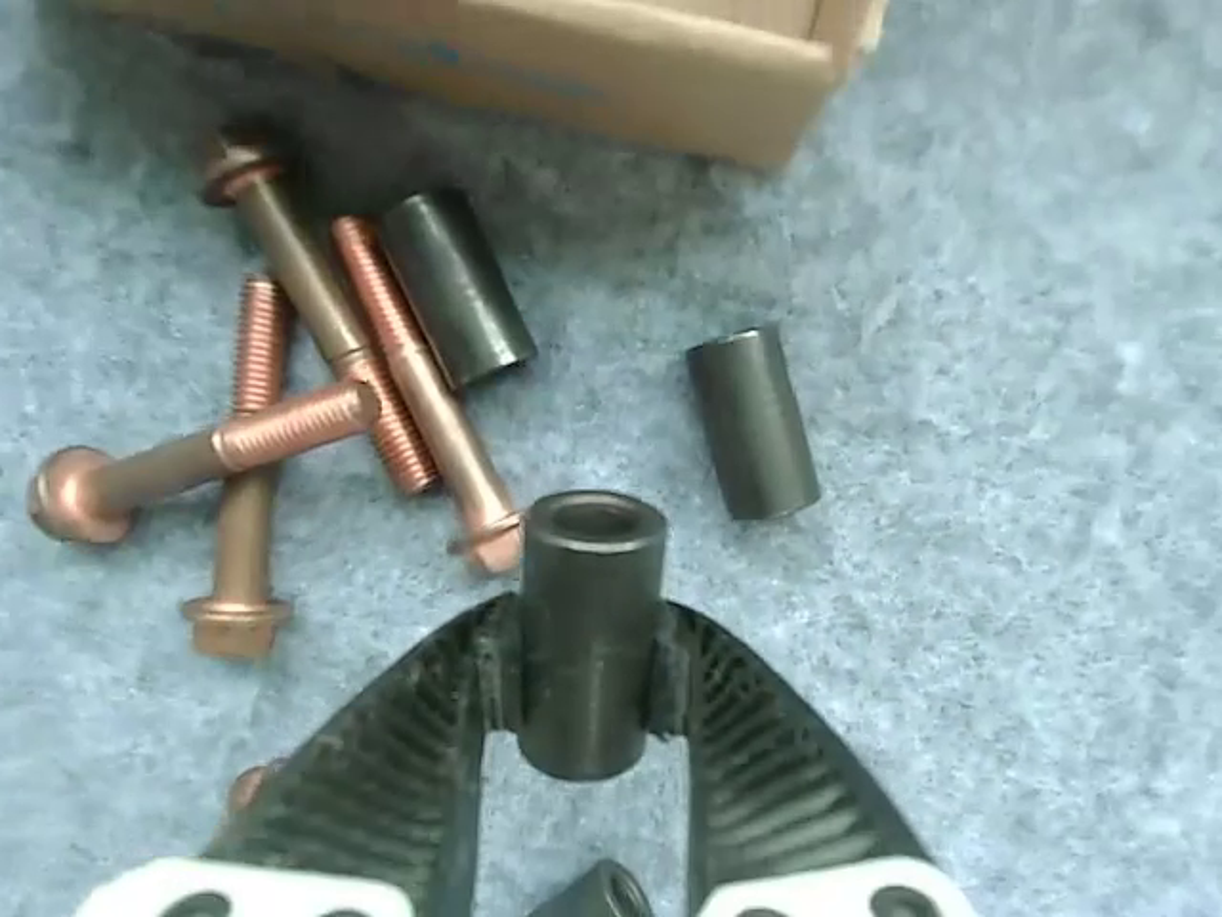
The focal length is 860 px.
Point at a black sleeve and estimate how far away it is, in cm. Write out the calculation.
Location: (594, 623)
Edge pixels: (582, 781), (597, 491)
Size in the image = sqrt((597 - 582)**2 + (781 - 491)**2) = 290 px
Real size ~ 3.8 cm
Depth = focal length * real size / size in the image = 860 * 3.8 / 290 = 11.3 cm
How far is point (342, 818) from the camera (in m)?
0.082
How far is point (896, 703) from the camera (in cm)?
17.2
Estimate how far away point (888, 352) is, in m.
0.165
